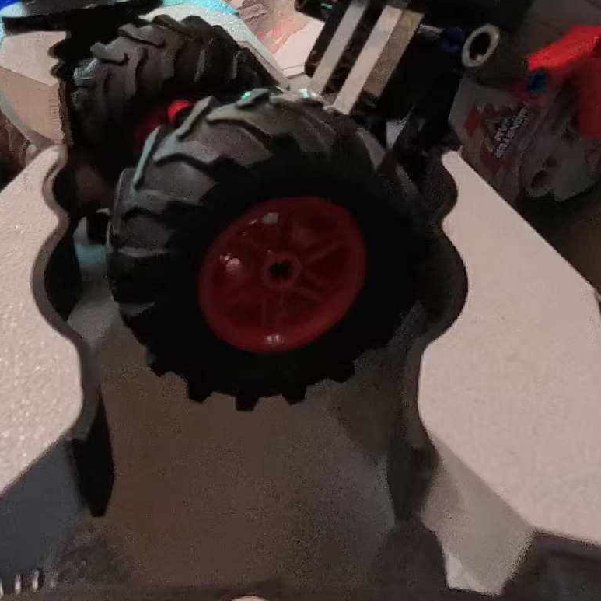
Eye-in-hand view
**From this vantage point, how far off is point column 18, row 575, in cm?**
It's roughly 7.1 centimeters from the lens.

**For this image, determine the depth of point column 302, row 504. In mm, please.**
Its depth is about 177 millimeters.

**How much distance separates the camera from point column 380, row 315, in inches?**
Point column 380, row 315 sits about 4.7 inches away.

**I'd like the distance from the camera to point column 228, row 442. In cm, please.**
Roughly 20.7 centimeters from the viewpoint.

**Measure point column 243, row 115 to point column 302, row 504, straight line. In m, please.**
It comes to 0.113 meters.

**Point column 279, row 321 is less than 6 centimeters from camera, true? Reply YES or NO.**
NO

